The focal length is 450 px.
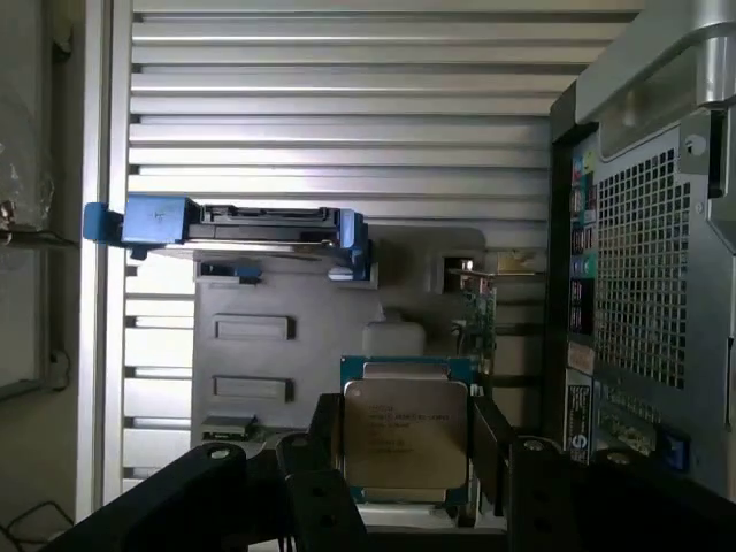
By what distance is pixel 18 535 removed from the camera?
1.203 meters

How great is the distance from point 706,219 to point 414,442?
15.4 centimetres

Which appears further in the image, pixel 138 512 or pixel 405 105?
pixel 405 105

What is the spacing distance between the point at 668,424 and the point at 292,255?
194 mm

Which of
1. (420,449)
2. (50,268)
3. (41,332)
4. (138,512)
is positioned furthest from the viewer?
(50,268)

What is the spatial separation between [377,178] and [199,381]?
205 mm

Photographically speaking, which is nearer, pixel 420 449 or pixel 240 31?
pixel 420 449

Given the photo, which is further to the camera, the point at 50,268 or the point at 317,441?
the point at 50,268

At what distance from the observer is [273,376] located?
338mm

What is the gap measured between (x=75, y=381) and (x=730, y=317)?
139.6cm

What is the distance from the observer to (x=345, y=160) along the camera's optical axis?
34.8cm

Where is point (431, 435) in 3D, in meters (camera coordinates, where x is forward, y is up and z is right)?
(0.138, -0.047, 0.020)

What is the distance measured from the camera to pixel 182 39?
0.356m

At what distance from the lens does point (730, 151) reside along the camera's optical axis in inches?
7.31

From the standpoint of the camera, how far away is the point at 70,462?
1.191 m

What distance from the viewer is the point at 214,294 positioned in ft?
1.122

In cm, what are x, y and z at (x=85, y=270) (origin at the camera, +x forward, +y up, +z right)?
(35.5, 0.8, -22.3)

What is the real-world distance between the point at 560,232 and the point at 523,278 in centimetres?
4.3

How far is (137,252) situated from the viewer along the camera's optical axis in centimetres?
21.7

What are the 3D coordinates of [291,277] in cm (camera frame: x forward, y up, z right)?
(34.0, 0.3, -5.7)

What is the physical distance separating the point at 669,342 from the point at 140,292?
353mm

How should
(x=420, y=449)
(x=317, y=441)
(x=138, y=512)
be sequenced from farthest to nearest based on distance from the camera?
(x=420, y=449) > (x=317, y=441) > (x=138, y=512)

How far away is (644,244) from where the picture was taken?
0.231 meters
